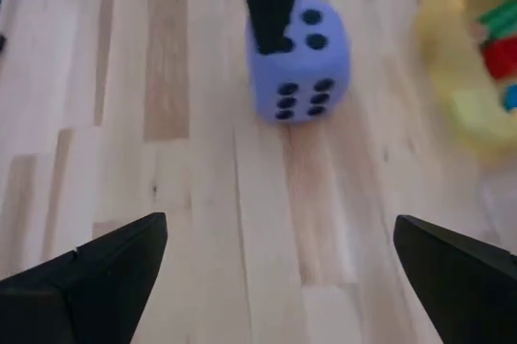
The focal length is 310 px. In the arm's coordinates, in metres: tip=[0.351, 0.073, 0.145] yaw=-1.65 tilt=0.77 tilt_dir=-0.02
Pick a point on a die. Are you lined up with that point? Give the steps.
Die: pixel (296, 62)
Spot straight below the gripper: (276, 272)
Offset right in the image ≈ 0.017 m
Offset up in the image ≈ 0.144 m
Image right, in the arm's axes = (cos(yaw), sin(yaw)) = (cos(-1.65), sin(-1.65)) = (-0.079, -0.997)
Image up, in the arm's axes = (-sin(yaw), cos(yaw)) = (0.997, -0.079)
Move = offset right × image right + offset up × image up = 0.017 × (-0.079, -0.997) + 0.144 × (0.997, -0.079) = (0.142, -0.028) m
Target = tip + move = (0.351, 0.073) + (0.142, -0.028) = (0.493, 0.045) m
Distance to move = √(0.142² + (-0.028)²) = 0.145 m
Lined up (within 0.02 m)? 0.145 ≥ 0.02, so no
